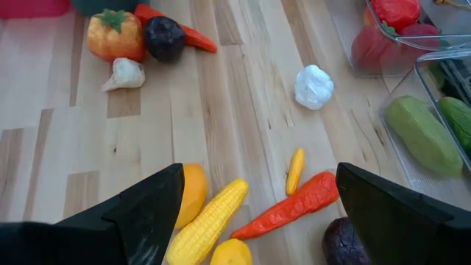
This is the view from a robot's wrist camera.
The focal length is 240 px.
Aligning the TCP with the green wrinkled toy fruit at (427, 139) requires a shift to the right.
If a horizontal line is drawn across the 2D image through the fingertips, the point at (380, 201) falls below it.
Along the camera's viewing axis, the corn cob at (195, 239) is 0.248 m out.
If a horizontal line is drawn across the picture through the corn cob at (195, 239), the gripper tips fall above it.
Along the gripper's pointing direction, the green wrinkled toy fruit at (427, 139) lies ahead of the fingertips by 0.194 m.
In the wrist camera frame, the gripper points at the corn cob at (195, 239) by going down.
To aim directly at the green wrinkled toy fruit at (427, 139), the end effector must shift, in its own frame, down.
